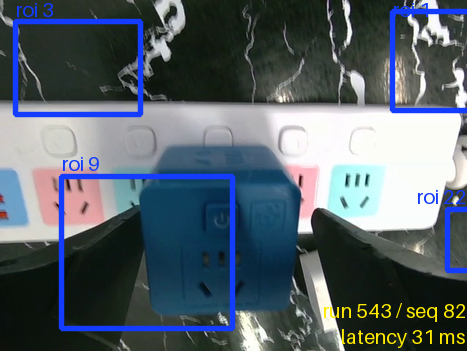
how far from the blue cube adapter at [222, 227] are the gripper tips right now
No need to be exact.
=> The gap between the jaw tips and the blue cube adapter at [222, 227] is about 4 cm.
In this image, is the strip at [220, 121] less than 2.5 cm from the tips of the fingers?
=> No.
